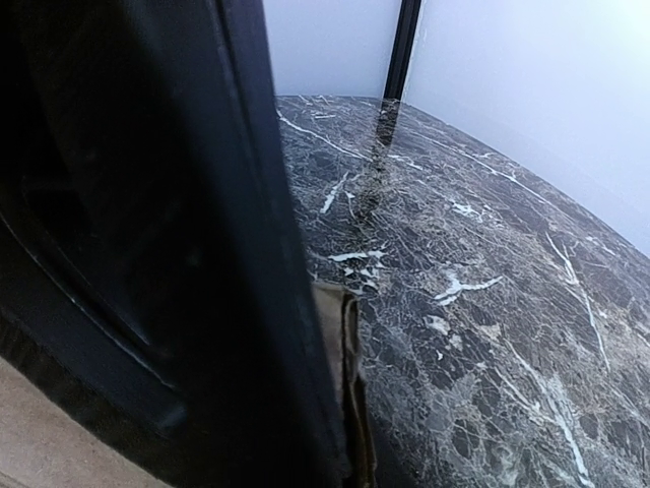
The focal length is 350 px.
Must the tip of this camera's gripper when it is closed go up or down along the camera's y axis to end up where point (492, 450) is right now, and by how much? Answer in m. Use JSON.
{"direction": "down", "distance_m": 0.041}

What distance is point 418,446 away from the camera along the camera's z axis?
0.416ft

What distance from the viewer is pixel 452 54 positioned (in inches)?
22.12

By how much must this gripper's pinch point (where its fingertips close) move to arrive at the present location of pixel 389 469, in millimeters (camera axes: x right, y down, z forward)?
(29, 38, 24)

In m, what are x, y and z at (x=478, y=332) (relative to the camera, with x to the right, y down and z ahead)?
(0.095, 0.051, 0.184)

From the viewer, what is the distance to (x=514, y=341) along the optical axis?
18.0 cm

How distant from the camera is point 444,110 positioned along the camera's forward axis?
2.019 feet

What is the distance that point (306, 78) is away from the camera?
2.024ft

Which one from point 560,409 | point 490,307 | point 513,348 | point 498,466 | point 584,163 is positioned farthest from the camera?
point 584,163

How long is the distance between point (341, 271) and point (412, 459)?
11.8 cm

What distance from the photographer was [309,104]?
0.535 metres

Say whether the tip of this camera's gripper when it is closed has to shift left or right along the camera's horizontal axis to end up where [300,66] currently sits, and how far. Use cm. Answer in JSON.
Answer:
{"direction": "left", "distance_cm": 2.9}

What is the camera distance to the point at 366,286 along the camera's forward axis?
20.5cm

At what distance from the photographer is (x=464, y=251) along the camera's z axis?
0.250 metres

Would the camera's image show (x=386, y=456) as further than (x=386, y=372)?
No

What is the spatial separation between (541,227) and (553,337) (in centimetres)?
16.6

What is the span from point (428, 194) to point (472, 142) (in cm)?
26.7

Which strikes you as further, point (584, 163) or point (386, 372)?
point (584, 163)

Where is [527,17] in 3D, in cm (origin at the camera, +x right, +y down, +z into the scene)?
(34.0, -36.4, 40.3)

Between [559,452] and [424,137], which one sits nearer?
[559,452]

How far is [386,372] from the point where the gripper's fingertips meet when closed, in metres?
0.072

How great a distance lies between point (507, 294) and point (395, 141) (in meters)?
0.277

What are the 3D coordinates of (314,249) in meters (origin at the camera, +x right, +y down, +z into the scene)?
(-0.001, 0.003, 0.227)

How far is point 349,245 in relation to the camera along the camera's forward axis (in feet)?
0.773

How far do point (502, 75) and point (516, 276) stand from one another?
16.91 inches

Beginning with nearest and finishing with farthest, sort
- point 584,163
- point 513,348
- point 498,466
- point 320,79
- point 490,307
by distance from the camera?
point 498,466 < point 513,348 < point 490,307 < point 584,163 < point 320,79

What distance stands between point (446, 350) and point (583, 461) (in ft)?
0.332
